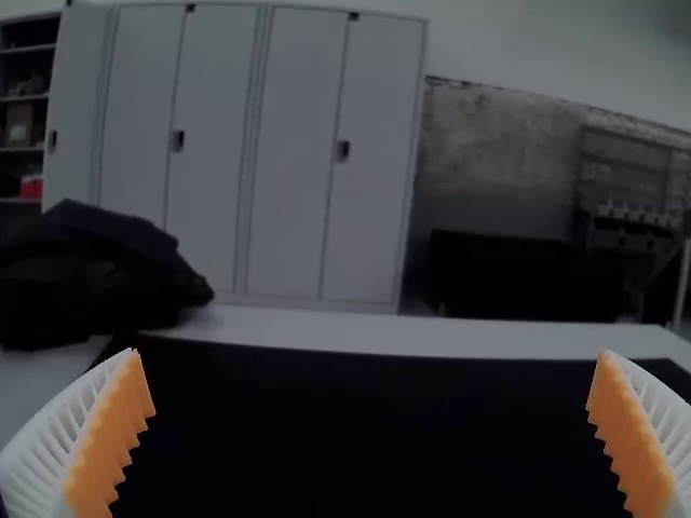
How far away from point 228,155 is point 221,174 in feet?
0.384

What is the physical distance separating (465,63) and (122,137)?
2.385 meters

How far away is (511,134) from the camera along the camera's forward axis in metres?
4.114

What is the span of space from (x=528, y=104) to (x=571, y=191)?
0.747 m

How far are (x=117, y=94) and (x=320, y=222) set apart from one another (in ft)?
5.058

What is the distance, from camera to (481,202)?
4.216 meters

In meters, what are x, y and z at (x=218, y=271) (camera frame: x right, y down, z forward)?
(-0.974, 0.011, 3.566)

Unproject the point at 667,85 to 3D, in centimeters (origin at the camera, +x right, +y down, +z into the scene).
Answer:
(243.5, -153.9, 419.0)

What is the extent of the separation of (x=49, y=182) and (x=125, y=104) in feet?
2.335

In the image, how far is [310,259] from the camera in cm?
361.2

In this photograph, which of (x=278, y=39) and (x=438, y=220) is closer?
(x=278, y=39)

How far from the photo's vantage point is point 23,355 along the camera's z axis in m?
0.738

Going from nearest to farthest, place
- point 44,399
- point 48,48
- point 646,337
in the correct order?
point 44,399, point 646,337, point 48,48

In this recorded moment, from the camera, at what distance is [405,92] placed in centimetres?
341.4

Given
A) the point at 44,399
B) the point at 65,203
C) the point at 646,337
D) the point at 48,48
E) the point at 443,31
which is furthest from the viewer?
the point at 443,31

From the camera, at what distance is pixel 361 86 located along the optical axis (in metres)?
3.379

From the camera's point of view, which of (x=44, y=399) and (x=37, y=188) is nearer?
(x=44, y=399)

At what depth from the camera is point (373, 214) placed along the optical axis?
11.729 feet

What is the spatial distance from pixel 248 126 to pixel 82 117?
1.071 meters

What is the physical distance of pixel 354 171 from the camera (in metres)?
3.500

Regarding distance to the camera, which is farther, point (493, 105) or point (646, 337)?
point (493, 105)

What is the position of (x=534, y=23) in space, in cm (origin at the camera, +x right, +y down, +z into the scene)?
(117.6, -183.3, 393.7)

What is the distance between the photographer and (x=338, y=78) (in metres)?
3.348
